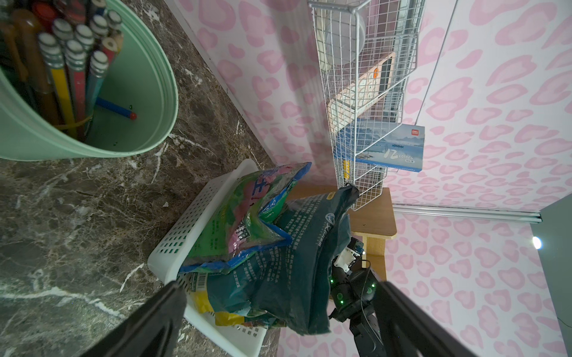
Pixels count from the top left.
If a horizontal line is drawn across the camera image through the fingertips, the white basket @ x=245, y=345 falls below it.
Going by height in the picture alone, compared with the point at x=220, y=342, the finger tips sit higher.
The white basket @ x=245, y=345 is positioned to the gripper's left.
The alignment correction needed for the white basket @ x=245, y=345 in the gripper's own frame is 7.1cm to the left and 38.8cm down.
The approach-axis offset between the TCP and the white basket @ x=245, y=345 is 16.0cm.
